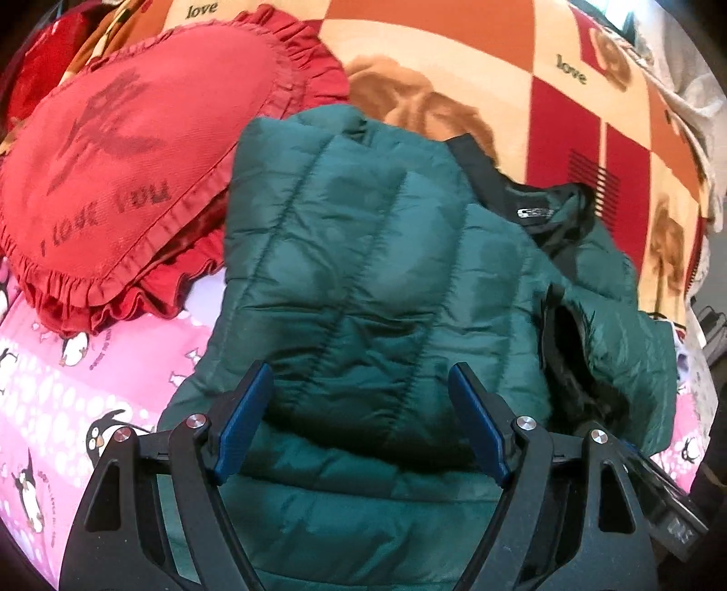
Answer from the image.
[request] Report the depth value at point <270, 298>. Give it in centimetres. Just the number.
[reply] 13.7
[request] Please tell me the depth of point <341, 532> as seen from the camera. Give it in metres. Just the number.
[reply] 0.093
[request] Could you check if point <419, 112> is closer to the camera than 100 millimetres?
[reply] No
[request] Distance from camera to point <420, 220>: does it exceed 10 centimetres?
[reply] Yes
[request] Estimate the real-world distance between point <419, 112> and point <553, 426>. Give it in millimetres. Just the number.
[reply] 295
